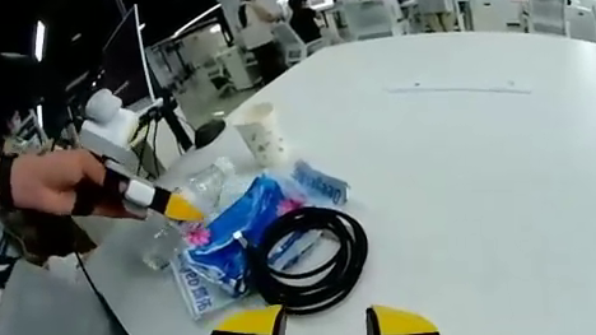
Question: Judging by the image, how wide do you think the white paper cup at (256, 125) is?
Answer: Roughly 55 mm.

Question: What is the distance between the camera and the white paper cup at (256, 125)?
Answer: It's roughly 361 mm from the lens.

